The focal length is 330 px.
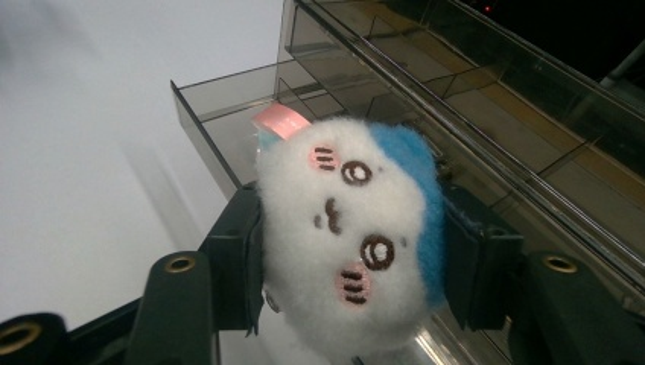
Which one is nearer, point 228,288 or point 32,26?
point 228,288

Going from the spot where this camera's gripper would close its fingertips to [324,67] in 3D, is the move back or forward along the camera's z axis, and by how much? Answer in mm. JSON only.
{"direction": "forward", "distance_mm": 66}

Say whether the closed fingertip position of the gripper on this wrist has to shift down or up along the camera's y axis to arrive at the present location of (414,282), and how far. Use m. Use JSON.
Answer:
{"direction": "down", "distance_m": 0.018}

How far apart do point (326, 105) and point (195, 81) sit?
0.151 meters

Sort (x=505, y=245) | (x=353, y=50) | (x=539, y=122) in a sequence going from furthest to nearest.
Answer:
(x=539, y=122) → (x=353, y=50) → (x=505, y=245)

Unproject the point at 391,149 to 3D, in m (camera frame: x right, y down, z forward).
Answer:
(0.020, -0.009, 0.093)

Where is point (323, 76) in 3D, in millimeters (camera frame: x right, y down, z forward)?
(1, -58, 182)

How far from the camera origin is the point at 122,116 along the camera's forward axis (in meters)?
0.238

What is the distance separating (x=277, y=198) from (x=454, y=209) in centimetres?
4.5

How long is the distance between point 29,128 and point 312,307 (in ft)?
0.790

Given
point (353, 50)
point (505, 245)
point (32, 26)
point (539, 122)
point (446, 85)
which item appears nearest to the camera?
point (505, 245)

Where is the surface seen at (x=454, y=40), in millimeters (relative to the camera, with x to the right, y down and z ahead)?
(97, -104, 241)

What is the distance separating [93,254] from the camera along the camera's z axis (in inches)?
6.73

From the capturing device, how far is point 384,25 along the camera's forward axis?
0.227 metres

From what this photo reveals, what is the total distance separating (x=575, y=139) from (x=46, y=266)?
0.986ft

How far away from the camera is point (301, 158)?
9.1 centimetres

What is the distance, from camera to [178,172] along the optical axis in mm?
217

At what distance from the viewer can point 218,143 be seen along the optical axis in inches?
9.46

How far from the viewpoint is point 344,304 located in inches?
3.11

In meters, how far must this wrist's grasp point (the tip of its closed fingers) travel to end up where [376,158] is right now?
0.026

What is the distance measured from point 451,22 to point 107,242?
0.868ft

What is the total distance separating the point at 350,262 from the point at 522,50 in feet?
0.669

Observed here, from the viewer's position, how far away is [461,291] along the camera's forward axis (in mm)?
76

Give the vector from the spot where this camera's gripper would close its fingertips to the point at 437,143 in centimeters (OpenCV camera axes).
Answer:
(3.9, -2.3, 2.5)

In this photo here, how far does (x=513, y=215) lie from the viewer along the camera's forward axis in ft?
0.400

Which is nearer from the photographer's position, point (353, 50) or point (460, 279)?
point (460, 279)

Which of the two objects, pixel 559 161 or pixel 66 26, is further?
pixel 66 26
